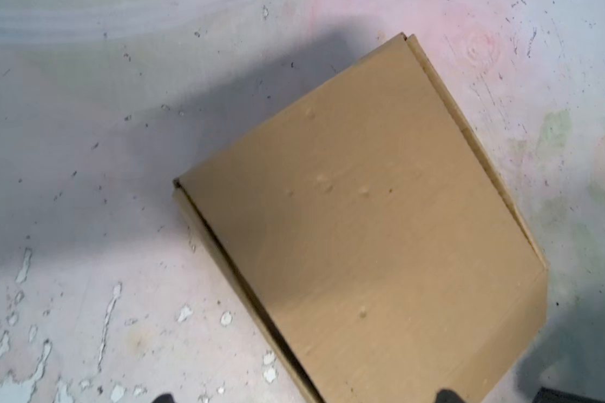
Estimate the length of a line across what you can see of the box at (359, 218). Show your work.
Actual size ~ 18.9 cm
Edges: (287, 107), (478, 402)
Size in the image = sqrt((478 - 287)**2 + (402 - 107)**2) = 351 px
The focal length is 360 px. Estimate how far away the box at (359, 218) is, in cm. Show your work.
Distance = focal length * actual size / size in the image = 360 * 18.9 / 351 = 19.4 cm
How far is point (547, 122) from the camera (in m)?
0.307
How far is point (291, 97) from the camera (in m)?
0.241
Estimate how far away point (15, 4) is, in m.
0.201
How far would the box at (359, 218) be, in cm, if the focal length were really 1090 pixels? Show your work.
Distance = focal length * actual size / size in the image = 1090 * 18.9 / 351 = 58.7 cm
